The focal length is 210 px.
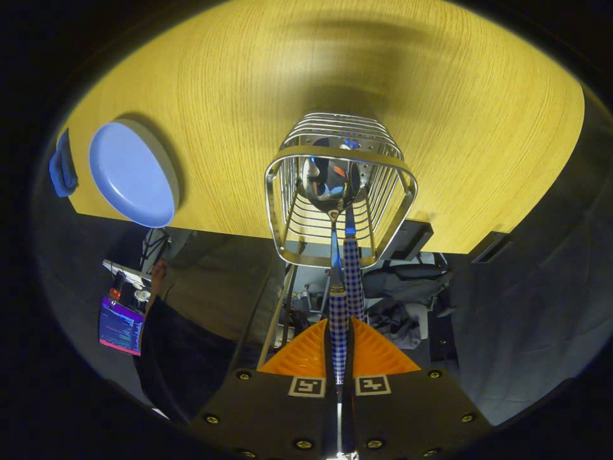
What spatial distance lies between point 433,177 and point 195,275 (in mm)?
503

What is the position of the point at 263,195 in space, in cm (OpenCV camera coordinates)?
(-5.6, -5.1, 26.0)

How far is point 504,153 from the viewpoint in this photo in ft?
0.458

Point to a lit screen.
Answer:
[120,327]

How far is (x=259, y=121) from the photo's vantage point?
0.176 m

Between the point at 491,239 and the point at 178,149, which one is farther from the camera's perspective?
the point at 491,239

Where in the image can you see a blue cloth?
(61, 169)

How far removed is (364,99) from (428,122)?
0.066 meters

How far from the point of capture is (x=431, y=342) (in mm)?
970

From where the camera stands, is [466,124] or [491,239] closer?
[466,124]

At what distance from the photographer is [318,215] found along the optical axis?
0.281 metres

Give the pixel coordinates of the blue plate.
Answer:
(131, 172)

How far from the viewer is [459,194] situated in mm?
208

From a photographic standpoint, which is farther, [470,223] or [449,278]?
[449,278]

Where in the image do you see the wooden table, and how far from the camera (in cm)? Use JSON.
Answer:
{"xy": [470, 115], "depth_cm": 12.3}

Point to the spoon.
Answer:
(329, 182)

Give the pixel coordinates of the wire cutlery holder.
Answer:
[403,185]

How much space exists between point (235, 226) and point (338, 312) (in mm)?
249

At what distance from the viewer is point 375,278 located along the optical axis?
101.9cm

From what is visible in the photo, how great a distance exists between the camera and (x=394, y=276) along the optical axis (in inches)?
40.25

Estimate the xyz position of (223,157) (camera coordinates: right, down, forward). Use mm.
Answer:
(-98, -95, 216)

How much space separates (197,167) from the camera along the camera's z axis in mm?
230

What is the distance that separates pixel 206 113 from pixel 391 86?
18.0 cm
